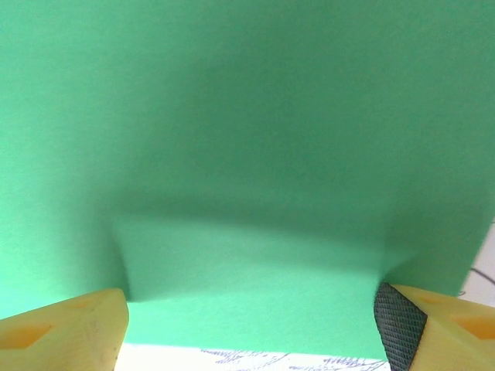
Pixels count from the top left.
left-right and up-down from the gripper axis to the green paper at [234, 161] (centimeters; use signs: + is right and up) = (-0.5, 4.4)
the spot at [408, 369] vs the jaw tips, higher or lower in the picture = lower
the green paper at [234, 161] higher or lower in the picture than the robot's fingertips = higher
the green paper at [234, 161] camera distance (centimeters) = 7.9
